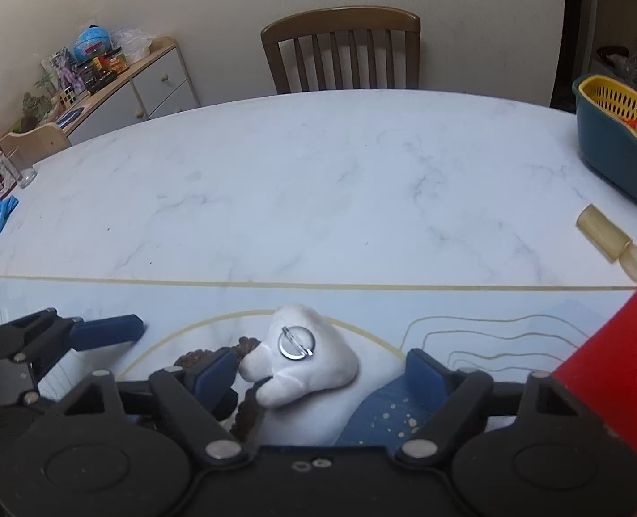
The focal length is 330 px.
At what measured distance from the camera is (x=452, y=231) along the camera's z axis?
230 millimetres

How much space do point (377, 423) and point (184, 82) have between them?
1.199m

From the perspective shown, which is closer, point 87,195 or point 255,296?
point 255,296

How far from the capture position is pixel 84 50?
28.97 inches

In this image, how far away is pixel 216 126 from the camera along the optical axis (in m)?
0.393

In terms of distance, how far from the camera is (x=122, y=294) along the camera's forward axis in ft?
0.792

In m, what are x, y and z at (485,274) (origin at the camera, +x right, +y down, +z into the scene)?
(0.111, 0.009, 0.203)

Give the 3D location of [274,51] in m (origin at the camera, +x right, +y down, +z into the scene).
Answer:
(-0.128, -0.610, 0.838)

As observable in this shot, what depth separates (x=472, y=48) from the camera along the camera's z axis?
83.6 centimetres

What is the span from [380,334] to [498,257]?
0.337 ft

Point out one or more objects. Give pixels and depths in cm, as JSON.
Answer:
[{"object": "white plush brooch", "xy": [309, 364], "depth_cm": 15.8}, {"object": "marble table", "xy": [307, 186], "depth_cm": 28.4}, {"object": "chair", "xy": [354, 60], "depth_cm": 89.3}]

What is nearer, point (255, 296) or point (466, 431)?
point (466, 431)

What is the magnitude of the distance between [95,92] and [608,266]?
3.615ft

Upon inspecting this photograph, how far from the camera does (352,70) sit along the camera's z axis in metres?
0.918

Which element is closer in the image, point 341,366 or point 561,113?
point 341,366

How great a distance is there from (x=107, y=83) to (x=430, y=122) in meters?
0.895

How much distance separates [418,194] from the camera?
25.8 cm

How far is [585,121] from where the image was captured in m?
0.220
